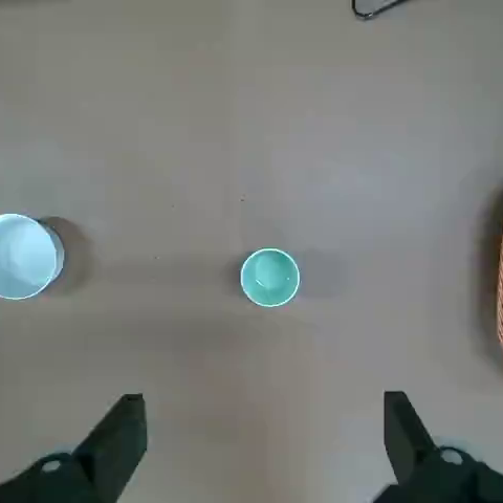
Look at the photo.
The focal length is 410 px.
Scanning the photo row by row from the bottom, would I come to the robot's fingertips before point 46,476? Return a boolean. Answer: False
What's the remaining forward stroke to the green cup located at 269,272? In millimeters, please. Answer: 436
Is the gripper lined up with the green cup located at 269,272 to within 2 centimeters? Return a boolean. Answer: False
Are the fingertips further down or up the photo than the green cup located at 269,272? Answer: Down
